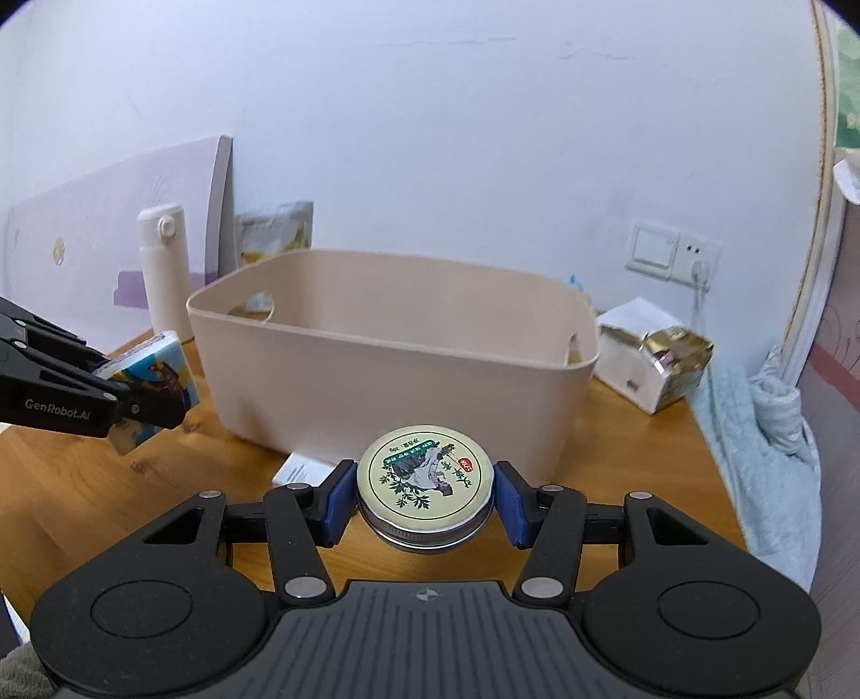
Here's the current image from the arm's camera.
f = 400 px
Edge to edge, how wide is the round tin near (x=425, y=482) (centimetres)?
4.3 cm.
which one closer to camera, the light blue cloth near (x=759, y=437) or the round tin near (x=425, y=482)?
The round tin.
